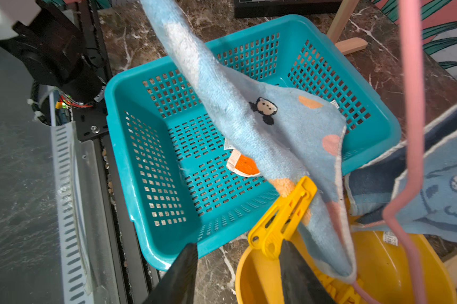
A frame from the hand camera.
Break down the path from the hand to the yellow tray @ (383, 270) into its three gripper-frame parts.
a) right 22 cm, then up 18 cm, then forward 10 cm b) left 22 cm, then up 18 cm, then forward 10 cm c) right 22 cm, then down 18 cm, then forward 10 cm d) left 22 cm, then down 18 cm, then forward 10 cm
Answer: c
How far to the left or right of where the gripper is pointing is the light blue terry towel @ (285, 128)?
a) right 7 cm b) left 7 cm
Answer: a
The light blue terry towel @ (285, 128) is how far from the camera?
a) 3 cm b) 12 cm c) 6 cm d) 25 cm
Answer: d
